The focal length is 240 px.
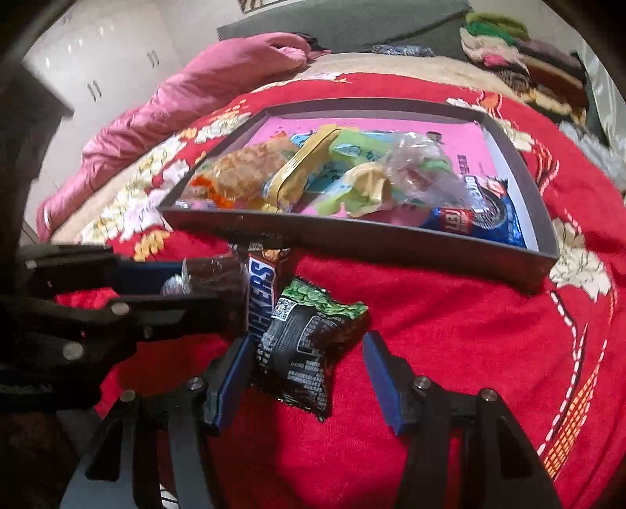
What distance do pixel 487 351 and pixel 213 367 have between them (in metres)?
0.128

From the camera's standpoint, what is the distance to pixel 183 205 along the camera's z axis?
7.85 inches

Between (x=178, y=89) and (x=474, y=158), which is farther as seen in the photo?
(x=178, y=89)

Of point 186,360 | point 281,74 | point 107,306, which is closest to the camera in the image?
point 107,306

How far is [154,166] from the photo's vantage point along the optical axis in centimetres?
31.7

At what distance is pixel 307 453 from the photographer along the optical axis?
0.092m

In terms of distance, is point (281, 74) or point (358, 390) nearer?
point (358, 390)

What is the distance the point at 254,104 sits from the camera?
0.405 metres

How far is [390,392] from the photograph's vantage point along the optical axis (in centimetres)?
7.7

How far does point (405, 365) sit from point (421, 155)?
0.328 ft

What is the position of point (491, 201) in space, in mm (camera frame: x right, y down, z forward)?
(107, -43, 107)

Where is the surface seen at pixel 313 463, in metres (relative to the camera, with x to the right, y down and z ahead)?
(0.001, 0.090, 0.088)

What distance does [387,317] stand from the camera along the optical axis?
0.399 feet

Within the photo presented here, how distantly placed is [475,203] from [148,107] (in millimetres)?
855

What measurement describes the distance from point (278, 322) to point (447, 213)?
108 millimetres

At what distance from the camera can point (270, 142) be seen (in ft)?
0.593

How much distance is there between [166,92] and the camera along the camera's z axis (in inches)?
19.19

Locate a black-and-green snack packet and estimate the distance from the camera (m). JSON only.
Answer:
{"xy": [308, 345], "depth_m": 0.108}
